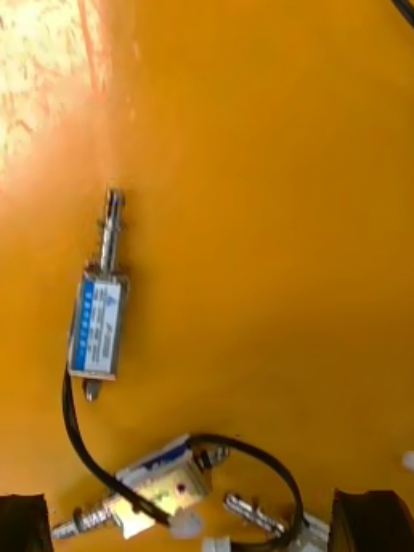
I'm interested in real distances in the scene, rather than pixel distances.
- direct distance pixel <398, 34>–pixel <228, 177>: 6.4 cm.
- pixel <217, 170> depth estimate: 18.2 cm.
- range to pixel <398, 34>: 17.5 cm.
- pixel <321, 332> depth (from camera): 19.8 cm.
- depth of pixel <355, 363>: 20.1 cm.
